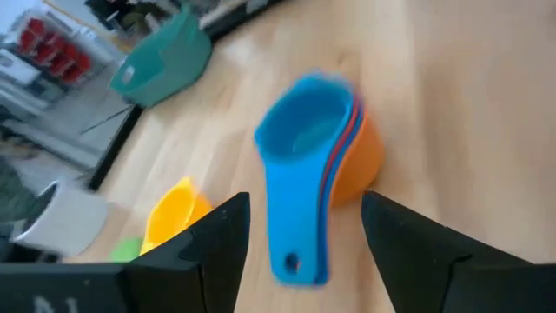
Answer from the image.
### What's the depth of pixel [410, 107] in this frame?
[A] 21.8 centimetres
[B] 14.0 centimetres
[A]

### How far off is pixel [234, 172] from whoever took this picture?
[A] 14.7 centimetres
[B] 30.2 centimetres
[B]

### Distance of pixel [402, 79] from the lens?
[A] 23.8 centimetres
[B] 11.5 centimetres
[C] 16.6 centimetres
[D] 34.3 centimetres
[A]

